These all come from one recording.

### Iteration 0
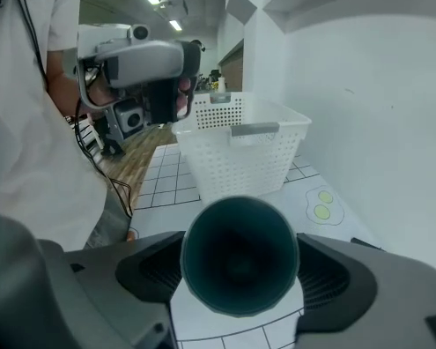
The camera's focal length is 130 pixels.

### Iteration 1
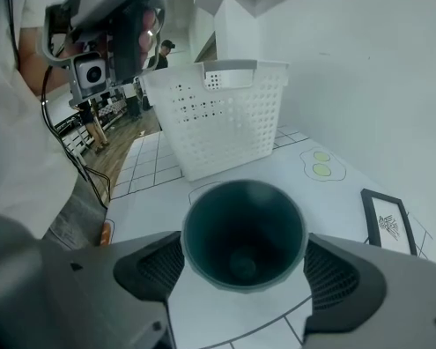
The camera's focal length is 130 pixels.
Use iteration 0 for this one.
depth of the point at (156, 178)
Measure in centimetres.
45.4
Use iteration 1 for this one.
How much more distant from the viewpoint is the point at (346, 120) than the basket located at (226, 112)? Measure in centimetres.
3.9
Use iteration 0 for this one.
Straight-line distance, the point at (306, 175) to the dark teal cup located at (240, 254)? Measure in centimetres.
42.2
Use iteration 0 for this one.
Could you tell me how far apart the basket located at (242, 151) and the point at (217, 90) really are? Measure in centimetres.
195.8
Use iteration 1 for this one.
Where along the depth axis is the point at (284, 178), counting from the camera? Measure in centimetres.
27.1
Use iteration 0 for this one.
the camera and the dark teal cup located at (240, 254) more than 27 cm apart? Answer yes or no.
No
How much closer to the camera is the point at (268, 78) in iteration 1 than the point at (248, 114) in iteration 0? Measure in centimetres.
32.6
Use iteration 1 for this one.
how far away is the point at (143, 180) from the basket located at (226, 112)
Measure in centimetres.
26.8
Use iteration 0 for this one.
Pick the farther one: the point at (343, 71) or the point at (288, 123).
point at (343, 71)
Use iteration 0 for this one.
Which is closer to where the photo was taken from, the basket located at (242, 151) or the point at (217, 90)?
basket located at (242, 151)
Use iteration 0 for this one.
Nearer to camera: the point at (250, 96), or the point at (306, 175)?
point at (306, 175)
